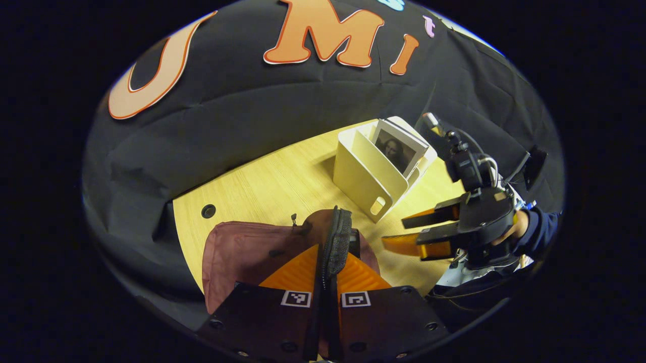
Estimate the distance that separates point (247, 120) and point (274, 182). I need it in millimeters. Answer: 248
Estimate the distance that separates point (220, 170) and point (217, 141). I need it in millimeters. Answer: 152
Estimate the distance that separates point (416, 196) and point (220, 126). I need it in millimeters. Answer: 695
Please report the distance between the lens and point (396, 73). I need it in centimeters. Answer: 49.8
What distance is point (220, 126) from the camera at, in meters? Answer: 0.342
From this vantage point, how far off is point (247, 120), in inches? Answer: 15.1
